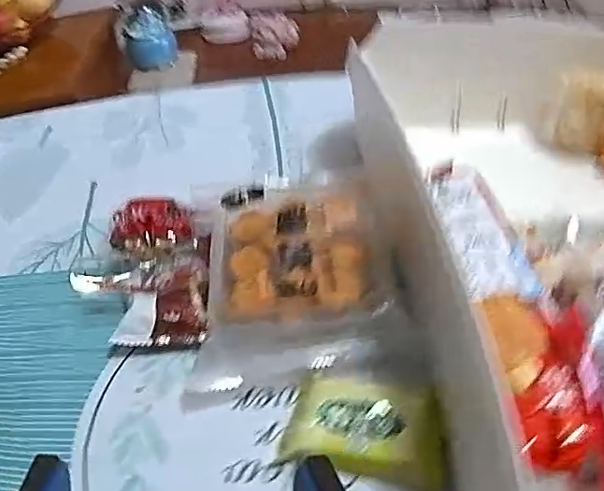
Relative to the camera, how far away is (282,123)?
428 mm

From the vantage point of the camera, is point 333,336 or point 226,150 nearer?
point 333,336

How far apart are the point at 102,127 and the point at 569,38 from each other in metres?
0.363

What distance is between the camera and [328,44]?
3.733ft

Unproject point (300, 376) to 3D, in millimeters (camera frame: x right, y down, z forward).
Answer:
(0, 60, 261)

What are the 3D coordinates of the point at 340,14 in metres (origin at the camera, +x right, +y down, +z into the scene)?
(0.108, -0.532, 1.247)

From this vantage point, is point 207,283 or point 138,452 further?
point 207,283

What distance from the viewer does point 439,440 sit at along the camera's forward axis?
0.748 feet

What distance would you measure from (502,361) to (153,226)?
7.79 inches

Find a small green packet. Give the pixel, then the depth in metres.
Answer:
[366, 420], 0.237 metres

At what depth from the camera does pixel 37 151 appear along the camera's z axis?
423 millimetres

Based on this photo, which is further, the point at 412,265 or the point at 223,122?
the point at 223,122

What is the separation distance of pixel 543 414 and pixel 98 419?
20.5cm

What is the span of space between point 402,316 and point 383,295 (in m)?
0.014

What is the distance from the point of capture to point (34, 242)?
349mm

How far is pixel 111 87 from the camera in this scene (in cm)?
99.3

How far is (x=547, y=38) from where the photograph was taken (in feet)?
1.146

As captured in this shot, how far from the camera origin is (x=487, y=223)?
0.253m

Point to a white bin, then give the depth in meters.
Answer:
[422,256], 0.244 meters
